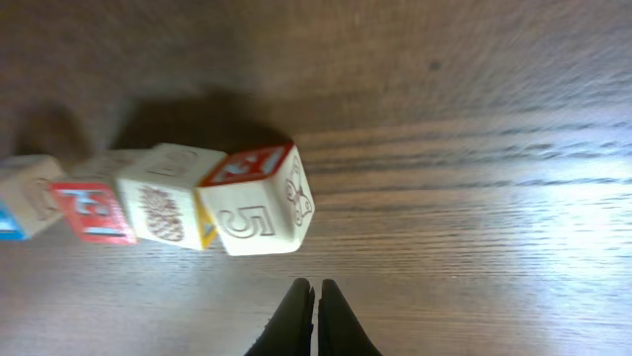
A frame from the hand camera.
The real-world width of the end block is close to forty millimetres.
The distance from the neighbour at (163,202) to the end block at (259,212) is thirty-seven millimetres.
